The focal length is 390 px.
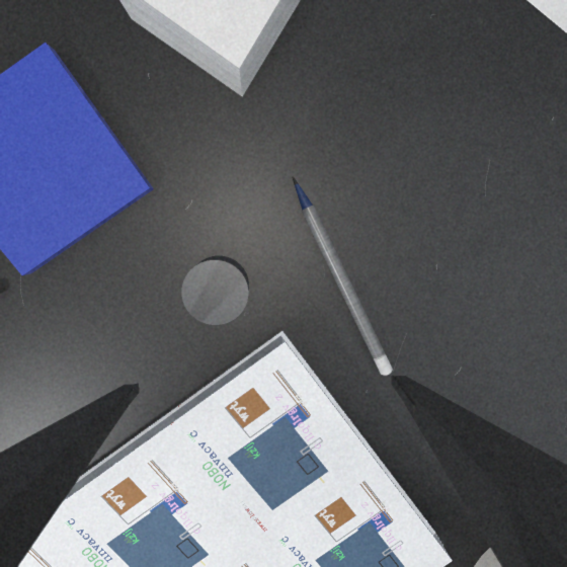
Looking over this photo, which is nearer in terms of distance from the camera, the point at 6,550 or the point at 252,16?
the point at 6,550

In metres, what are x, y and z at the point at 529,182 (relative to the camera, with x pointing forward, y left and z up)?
(0.207, -0.130, 0.053)

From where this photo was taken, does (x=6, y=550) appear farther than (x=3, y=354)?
No

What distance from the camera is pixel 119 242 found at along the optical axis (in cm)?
19.8

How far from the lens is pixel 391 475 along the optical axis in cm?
23.0

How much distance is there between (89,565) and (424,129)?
285 millimetres

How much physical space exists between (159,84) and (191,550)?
238mm

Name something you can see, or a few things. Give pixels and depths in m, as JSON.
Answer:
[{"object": "cylinder", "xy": [216, 291], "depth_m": 0.184}, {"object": "pen", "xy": [342, 280], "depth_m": 0.202}, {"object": "tile", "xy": [56, 163], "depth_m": 0.182}]

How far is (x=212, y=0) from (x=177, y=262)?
11.4cm

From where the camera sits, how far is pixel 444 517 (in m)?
0.239

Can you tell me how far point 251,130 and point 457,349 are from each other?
0.163 m

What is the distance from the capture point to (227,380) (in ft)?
0.667

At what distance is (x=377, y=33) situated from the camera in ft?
0.622

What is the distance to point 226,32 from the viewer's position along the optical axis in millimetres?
151

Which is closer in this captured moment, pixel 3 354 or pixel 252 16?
pixel 252 16

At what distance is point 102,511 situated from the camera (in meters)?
0.200

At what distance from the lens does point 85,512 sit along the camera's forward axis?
20.0 cm

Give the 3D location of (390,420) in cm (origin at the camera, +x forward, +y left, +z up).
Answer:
(22.5, -6.1, -7.9)
